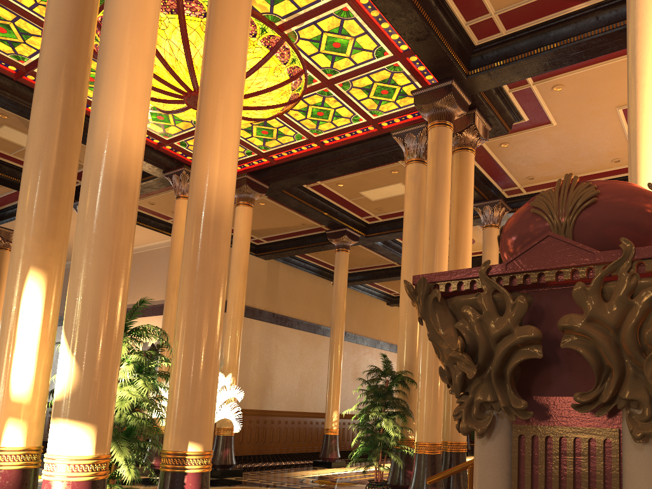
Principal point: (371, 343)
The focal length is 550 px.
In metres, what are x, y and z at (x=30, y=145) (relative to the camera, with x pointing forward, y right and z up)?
(4.01, -2.47, 1.43)

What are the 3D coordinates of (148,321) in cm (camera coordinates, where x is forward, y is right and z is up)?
(1678, -670, 64)

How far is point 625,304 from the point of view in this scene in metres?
0.72

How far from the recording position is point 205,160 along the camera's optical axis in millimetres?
4235

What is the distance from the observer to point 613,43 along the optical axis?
6826mm

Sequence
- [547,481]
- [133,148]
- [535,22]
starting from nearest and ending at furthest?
1. [547,481]
2. [133,148]
3. [535,22]

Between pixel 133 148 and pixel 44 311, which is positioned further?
pixel 44 311

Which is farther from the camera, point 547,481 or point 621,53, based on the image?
point 621,53

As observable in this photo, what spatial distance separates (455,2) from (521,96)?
2.29m

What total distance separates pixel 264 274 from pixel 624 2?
12.3m

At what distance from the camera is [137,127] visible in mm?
3640

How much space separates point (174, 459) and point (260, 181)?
840cm

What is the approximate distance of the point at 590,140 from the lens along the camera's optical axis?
9.75 metres

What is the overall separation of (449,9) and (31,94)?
6.67 meters

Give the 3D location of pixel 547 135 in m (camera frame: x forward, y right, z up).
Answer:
(9.66, 3.06, 3.62)

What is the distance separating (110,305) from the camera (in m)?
3.44

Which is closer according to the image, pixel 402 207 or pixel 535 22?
pixel 535 22

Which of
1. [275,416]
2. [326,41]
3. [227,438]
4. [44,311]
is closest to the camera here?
[44,311]

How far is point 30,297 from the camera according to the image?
3.86 metres

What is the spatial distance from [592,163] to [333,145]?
497 centimetres

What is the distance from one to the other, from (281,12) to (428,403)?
5310mm

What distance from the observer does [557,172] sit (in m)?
11.0

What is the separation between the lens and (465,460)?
7938 millimetres
